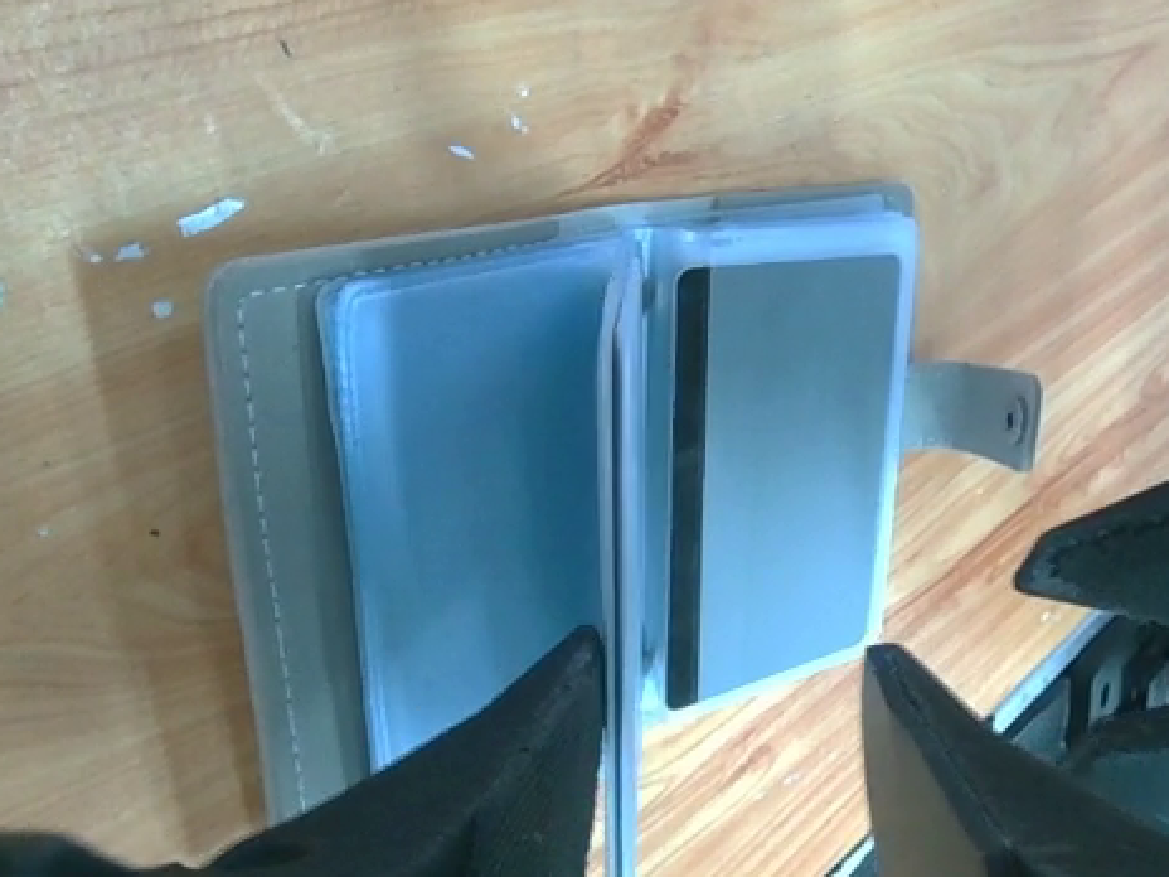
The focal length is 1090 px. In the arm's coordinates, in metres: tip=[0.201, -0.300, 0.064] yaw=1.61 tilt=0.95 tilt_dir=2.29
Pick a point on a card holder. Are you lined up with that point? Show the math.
Card holder: at (570, 419)
Spot straight below the gripper: (558, 577)
Gap right in the image ≈ 0.004 m
Gap up in the image ≈ 0.025 m
Image right, in the arm's axes = (cos(yaw), sin(yaw)) = (cos(1.61), sin(1.61)) = (-0.039, 0.999)
Image up, in the arm's axes = (-sin(yaw), cos(yaw)) = (-0.999, -0.039)
Move = gap right × image right + gap up × image up = 0.004 × (-0.039, 0.999) + 0.025 × (-0.999, -0.039) = (-0.025, 0.003) m
New position = tip + move = (0.201, -0.300) + (-0.025, 0.003) = (0.176, -0.297) m
Distance to move = √((-0.025)² + 0.003²) = 0.025 m
Lined up (within 0.02 m)? 0.025 ≥ 0.02, so no
